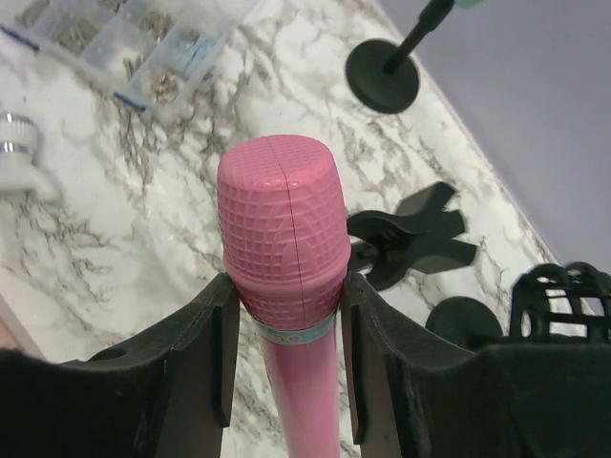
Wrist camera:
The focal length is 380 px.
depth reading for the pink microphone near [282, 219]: 10.7 centimetres
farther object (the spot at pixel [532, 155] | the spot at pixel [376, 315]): the spot at pixel [532, 155]
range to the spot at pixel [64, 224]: 37.1 centimetres
